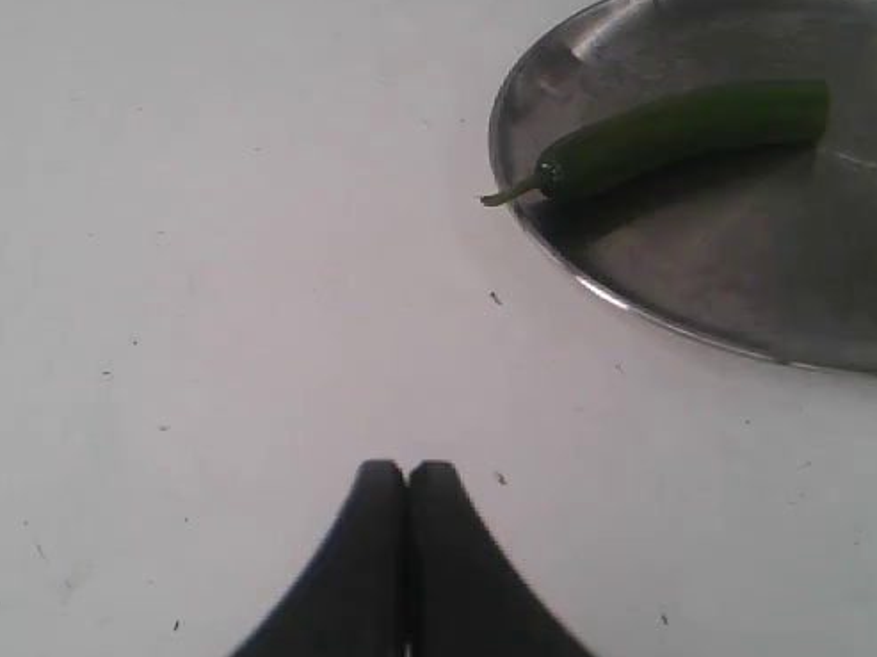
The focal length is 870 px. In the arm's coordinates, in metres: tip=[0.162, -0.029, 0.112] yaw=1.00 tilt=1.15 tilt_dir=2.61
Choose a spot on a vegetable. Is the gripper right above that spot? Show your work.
Vegetable: pixel (666, 134)
Where the gripper would land: below the picture
Offset right in the picture ≈ 0.095 m
Offset up in the picture ≈ 0.221 m
Picture right, in the arm's axes = (cos(yaw), sin(yaw)) = (cos(1.00), sin(1.00)) = (0.540, 0.841)
Picture up, in the arm's axes = (-sin(yaw), cos(yaw)) = (-0.841, 0.540)
Move = offset right × picture right + offset up × picture up = 0.095 × (0.540, 0.841) + 0.221 × (-0.841, 0.540) = (-0.135, 0.199) m
Target = tip + move = (0.162, -0.029) + (-0.135, 0.199) = (0.027, 0.170) m
Distance to move = √((-0.135)² + 0.199²) = 0.240 m
Lined up (within 0.02 m)? 0.240 ≥ 0.02, so no
